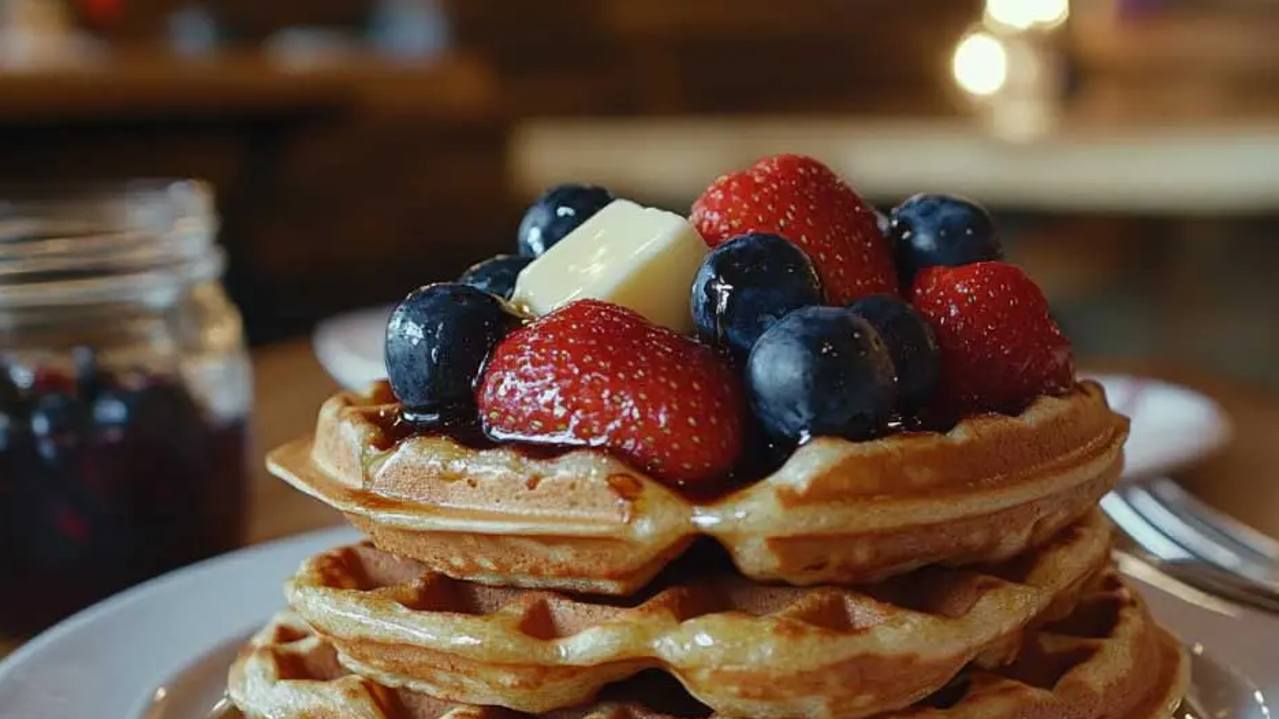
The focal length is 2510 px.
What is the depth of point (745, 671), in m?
0.324
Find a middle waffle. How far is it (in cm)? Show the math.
Location: (693, 630)
Opposite edges: (325, 636), (1073, 603)
Size in the image = sqrt((1073 - 325)^2 + (636 - 603)^2) = 749 px
True size ≈ 10.1 cm
Distance = focal length * true size / size in the image = 2510 * 10.1 / 749 = 33.8 cm
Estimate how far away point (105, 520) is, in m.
0.469
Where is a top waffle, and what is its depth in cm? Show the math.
Location: (753, 520)
Opposite edges: (287, 481), (1114, 481)
Size in the image = 1114 - 287 = 827 px
True size ≈ 11.1 cm
Distance = focal length * true size / size in the image = 2510 * 11.1 / 827 = 33.7 cm
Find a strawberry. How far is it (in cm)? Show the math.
Location: (615, 392)
Opposite edges: (491, 360), (744, 425)
Size in the image = sqrt((744 - 491)^2 + (425 - 360)^2) = 261 px
True size ≈ 3.5 cm
Distance = focal length * true size / size in the image = 2510 * 3.5 / 261 = 33.7 cm
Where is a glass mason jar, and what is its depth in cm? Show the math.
Location: (48, 392)
Opposite edges: (29, 192), (64, 615)
Size in the image = sqrt((64 - 29)^2 + (615 - 192)^2) = 424 px
True size ≈ 8.0 cm
Distance = focal length * true size / size in the image = 2510 * 8.0 / 424 = 47.4 cm
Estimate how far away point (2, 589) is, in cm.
46.2
